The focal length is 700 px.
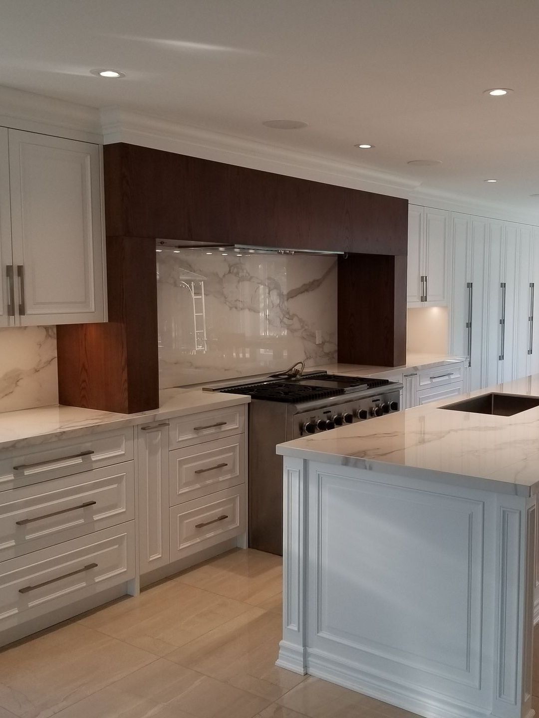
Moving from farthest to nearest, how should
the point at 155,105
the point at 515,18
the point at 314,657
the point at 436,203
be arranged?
the point at 436,203
the point at 155,105
the point at 314,657
the point at 515,18

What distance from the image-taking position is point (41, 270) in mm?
3254

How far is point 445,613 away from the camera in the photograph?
2434 mm

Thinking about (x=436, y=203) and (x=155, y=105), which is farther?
(x=436, y=203)

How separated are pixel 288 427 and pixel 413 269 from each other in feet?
8.23

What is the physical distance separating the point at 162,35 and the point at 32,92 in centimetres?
95

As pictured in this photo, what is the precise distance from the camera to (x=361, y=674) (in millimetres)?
2641

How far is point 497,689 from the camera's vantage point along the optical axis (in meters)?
2.32

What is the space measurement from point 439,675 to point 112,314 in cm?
219

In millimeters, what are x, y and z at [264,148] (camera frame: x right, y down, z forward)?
(-28, -1249, 4148)

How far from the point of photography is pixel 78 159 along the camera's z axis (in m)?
3.36

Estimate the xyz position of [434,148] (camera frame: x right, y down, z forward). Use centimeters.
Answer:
(101, -130, 430)

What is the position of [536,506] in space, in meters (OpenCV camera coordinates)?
(0.94, 0.52, 2.46)

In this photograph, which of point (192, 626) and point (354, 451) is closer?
point (354, 451)

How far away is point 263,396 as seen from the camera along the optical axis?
4.00 meters

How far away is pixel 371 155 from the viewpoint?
4.55 m

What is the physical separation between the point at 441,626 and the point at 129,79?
2.44 m

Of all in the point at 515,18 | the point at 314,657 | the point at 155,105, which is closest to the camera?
the point at 515,18

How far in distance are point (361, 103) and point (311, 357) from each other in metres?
2.52

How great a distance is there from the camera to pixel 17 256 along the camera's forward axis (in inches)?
124

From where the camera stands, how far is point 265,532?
402 centimetres

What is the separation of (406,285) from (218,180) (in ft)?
7.43

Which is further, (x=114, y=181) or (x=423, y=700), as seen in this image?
(x=114, y=181)
